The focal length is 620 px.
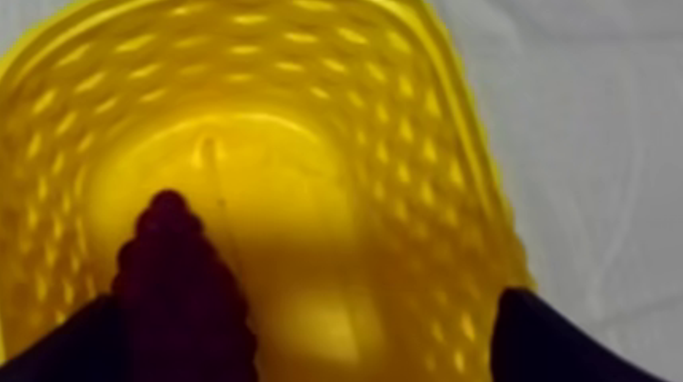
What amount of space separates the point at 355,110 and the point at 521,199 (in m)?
0.106

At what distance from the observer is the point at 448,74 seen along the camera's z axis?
0.755 ft

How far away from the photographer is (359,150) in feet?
0.989

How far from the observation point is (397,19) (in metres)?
0.241

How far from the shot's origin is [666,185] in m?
0.346

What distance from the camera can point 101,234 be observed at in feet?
0.914

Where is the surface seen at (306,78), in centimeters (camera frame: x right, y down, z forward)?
(-1.7, -5.4, 29.4)

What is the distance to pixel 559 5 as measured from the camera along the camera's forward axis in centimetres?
37.0

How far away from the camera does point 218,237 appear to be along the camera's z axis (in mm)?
294

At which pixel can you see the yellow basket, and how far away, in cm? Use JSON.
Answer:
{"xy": [260, 50], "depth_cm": 27.4}

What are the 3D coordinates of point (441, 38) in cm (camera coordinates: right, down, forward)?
(3.8, -5.8, 22.9)

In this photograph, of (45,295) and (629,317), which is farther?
(629,317)

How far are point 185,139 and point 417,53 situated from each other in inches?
4.99

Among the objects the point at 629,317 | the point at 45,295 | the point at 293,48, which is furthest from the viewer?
the point at 629,317

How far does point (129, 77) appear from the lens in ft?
0.843

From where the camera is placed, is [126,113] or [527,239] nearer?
[126,113]

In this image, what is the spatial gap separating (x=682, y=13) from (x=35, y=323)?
0.444 meters

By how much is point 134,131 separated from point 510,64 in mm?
214
